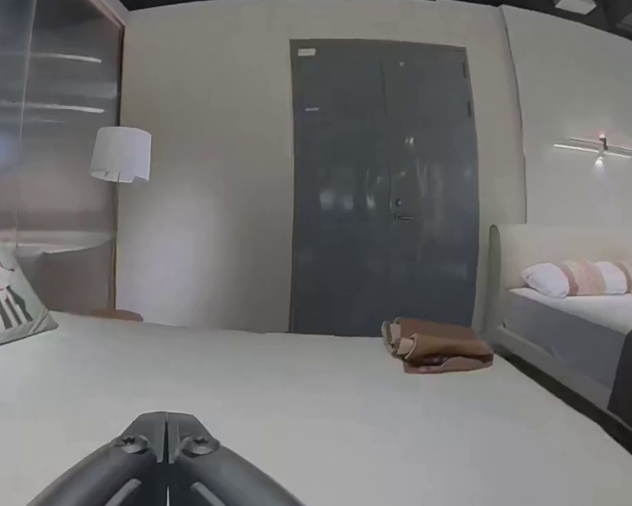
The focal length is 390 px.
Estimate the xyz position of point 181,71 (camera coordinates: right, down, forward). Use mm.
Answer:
(-977, -1438, 2770)

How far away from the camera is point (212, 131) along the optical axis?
9.209 ft

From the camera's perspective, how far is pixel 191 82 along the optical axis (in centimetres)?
277.9

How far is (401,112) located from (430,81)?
37.7cm

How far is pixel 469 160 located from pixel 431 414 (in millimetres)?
2591

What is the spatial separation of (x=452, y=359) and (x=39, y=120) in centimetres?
221.5

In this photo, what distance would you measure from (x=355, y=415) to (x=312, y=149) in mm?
2380

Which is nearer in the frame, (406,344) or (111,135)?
(406,344)

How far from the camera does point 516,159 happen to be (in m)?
2.965

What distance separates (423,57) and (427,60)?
0.034 metres

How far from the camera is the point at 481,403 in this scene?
810 mm

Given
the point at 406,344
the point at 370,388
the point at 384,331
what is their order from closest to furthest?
the point at 370,388 → the point at 406,344 → the point at 384,331

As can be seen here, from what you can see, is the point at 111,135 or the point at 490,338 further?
the point at 490,338

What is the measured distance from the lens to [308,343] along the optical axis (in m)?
1.221

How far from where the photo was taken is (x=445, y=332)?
45.12 inches

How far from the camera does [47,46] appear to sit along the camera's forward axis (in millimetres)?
1705

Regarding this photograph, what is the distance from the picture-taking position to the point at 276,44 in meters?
2.806

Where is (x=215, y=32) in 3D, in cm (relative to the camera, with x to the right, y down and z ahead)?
(-68.8, -176.4, 277.4)

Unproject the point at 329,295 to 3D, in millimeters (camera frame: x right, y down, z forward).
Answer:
(106, 305, 2940)

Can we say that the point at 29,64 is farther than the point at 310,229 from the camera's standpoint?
No

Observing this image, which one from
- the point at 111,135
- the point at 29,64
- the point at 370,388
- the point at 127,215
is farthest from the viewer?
the point at 127,215

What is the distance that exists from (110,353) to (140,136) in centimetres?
157.0

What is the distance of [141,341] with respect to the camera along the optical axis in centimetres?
108.7
